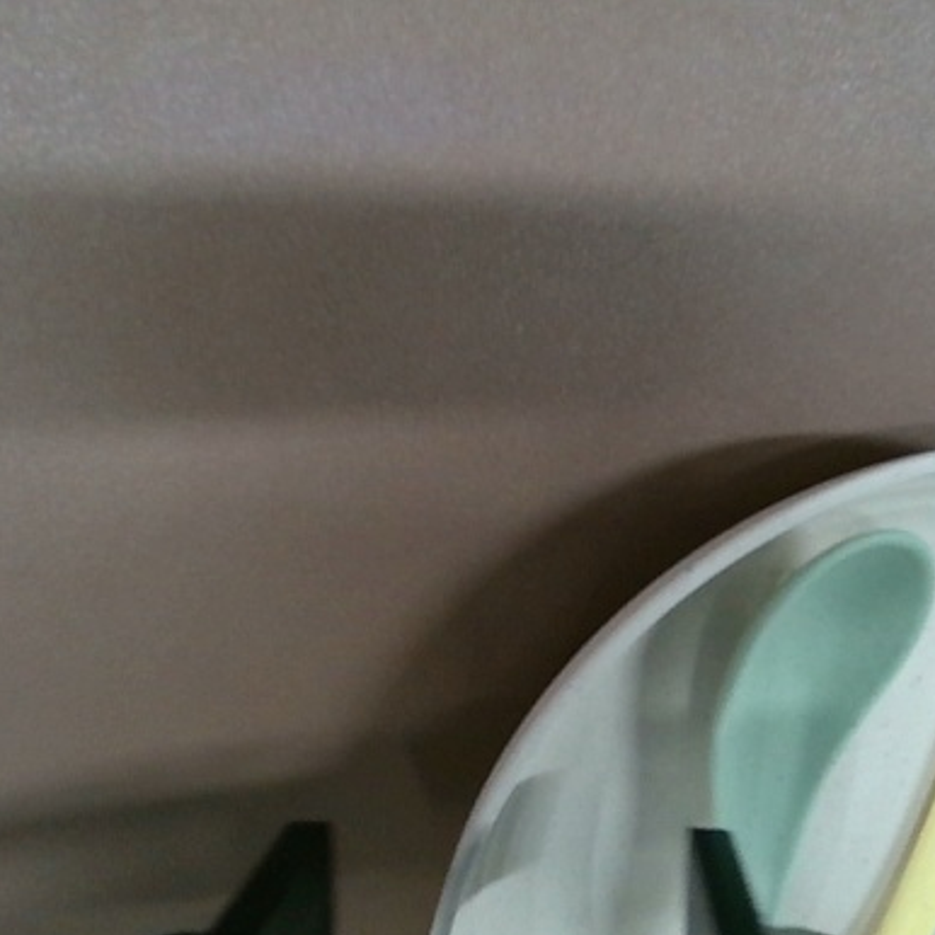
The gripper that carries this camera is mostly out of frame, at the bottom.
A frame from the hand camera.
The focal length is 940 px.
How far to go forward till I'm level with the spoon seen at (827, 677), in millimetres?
9

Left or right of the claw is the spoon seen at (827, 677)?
right

